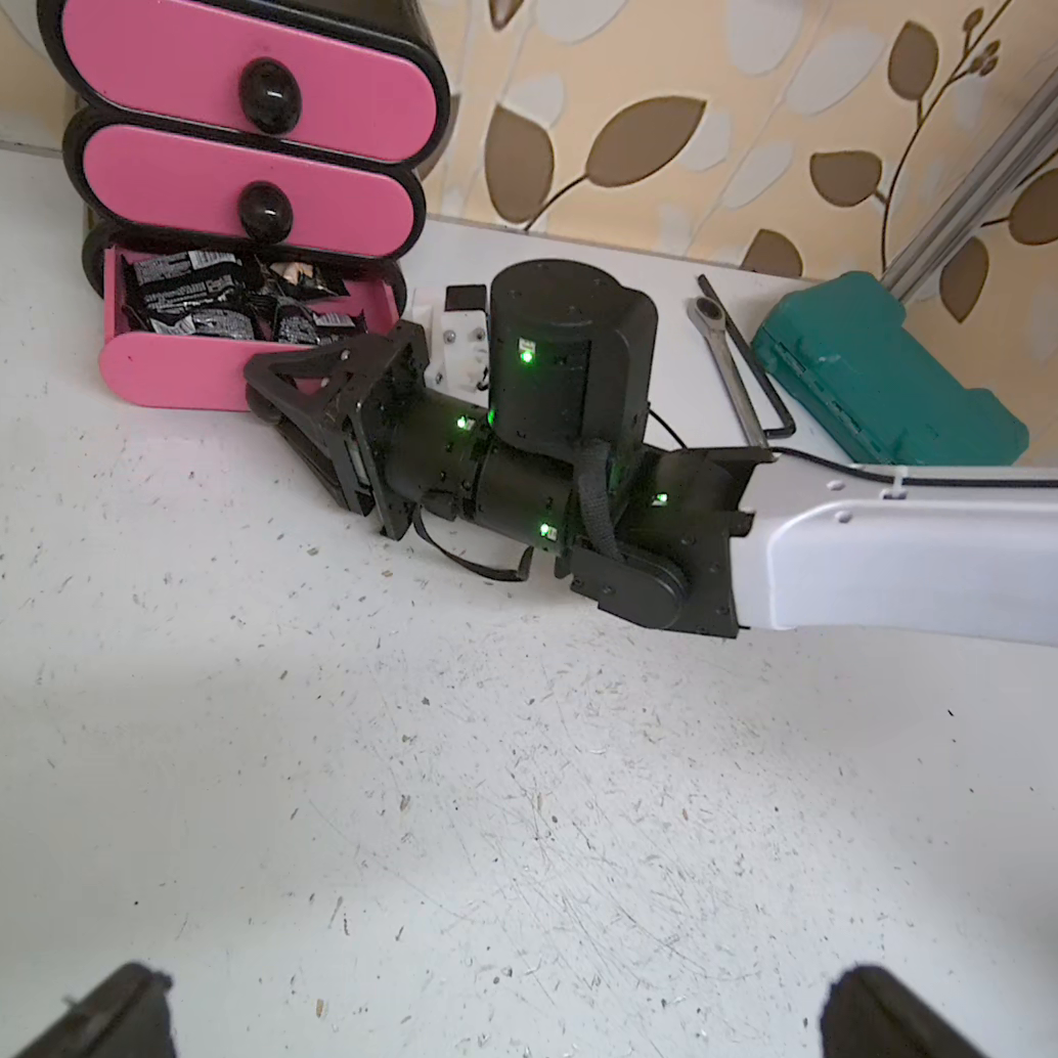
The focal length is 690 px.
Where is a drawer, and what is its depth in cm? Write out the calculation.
Pixel: (313, 74)
Edge pixels: (70, 82), (445, 82)
Span in the image = 445 − 70 = 375 px
Real span ≈ 18.5 cm
Depth = focal length × real span / span in the image = 690 × 18.5 / 375 = 34.0 cm
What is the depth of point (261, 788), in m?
0.337
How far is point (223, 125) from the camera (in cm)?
36.1
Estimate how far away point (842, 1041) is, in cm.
9.5
